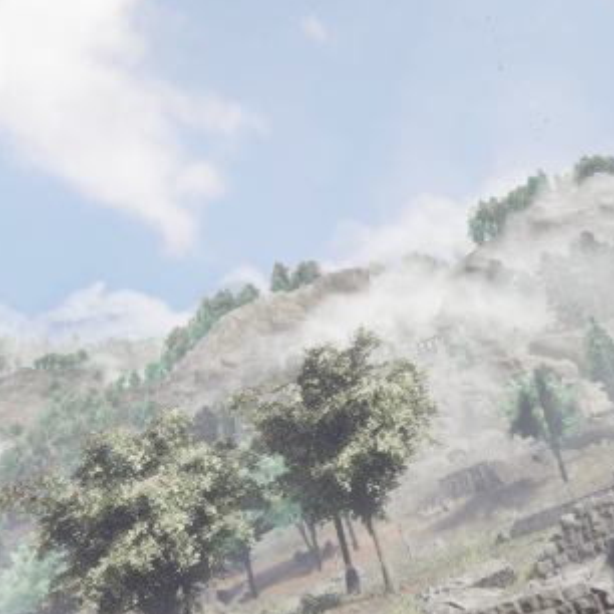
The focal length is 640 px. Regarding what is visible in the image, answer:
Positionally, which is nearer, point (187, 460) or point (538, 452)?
point (187, 460)

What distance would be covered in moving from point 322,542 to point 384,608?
148 feet

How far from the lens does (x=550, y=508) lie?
32136 mm

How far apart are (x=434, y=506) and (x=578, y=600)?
4821cm

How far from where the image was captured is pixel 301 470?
102 feet

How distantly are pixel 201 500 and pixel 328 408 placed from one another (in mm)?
6023

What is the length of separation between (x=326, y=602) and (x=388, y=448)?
9.67 metres

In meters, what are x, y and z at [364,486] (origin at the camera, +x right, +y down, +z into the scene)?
(2.86, 7.77, 29.80)

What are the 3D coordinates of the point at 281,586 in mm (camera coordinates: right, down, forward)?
(-1311, 23414, 60007)

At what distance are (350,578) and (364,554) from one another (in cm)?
2480

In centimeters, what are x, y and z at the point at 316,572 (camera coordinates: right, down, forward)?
(156, 2235, 5962)

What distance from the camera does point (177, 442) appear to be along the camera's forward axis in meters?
32.7

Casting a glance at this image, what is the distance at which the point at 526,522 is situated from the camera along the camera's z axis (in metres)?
32.5

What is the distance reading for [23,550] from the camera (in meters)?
71.1

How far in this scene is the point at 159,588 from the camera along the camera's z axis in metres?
28.0

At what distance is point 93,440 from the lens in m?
27.6

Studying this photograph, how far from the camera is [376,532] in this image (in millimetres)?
29813

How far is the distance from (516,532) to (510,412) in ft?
69.2

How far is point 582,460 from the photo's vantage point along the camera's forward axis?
181 ft
